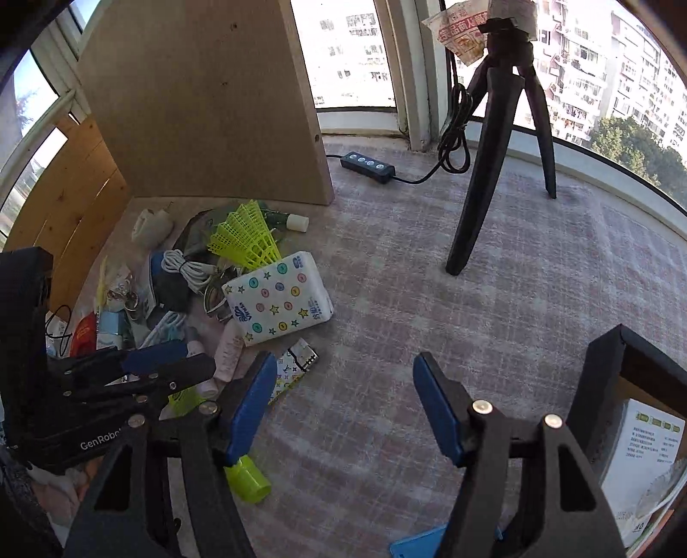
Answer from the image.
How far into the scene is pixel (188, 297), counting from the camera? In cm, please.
Maybe 26.8 cm.
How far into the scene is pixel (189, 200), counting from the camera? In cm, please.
Maybe 35.0 cm.
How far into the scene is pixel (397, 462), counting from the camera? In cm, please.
Maybe 16.6 cm.
